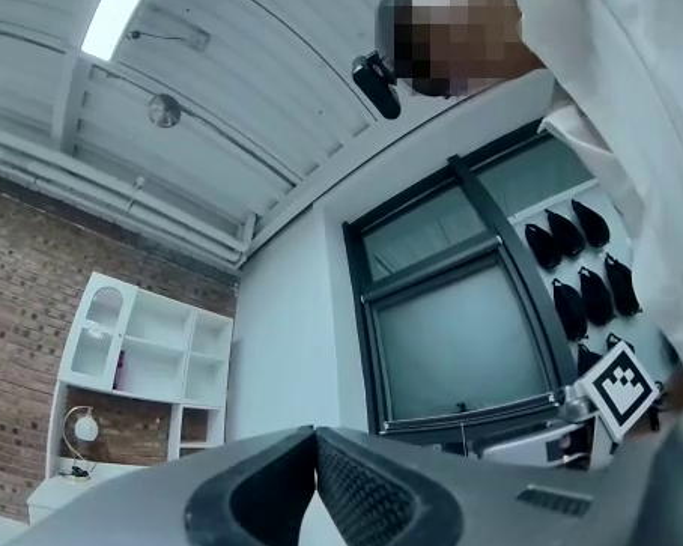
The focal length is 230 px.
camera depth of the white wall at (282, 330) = 1.47 metres
